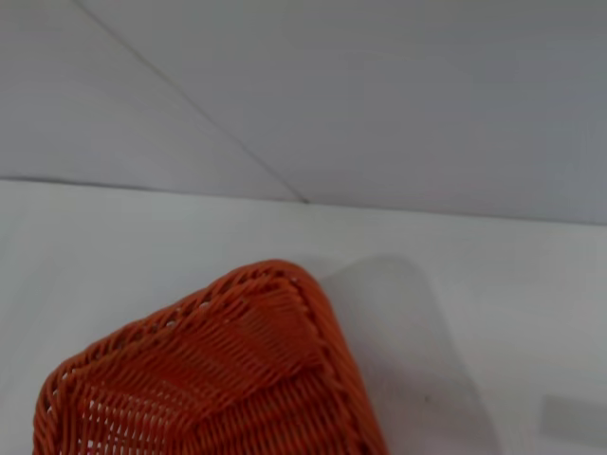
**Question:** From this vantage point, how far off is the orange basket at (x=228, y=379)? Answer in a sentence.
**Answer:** Along the camera's viewing axis, the orange basket at (x=228, y=379) is 36.9 cm out.

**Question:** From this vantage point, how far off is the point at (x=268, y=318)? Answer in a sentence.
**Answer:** Along the camera's viewing axis, the point at (x=268, y=318) is 34.7 cm out.

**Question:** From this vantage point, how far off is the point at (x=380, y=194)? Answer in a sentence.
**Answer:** Along the camera's viewing axis, the point at (x=380, y=194) is 36.3 cm out.

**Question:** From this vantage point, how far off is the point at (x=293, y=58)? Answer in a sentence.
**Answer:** Along the camera's viewing axis, the point at (x=293, y=58) is 25.4 cm out.

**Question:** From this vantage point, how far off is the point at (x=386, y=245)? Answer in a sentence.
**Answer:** Along the camera's viewing axis, the point at (x=386, y=245) is 37.2 cm out.

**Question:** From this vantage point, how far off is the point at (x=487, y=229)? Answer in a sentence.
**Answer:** Along the camera's viewing axis, the point at (x=487, y=229) is 34.2 cm out.

